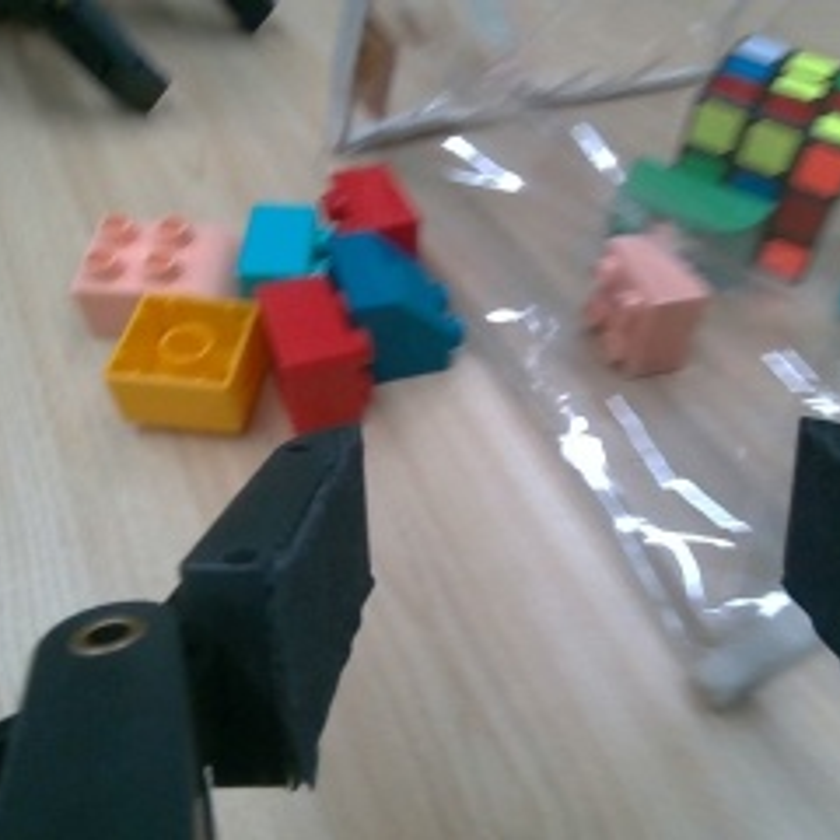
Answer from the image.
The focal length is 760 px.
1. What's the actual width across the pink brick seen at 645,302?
~33 mm.
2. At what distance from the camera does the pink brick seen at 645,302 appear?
~217 mm.
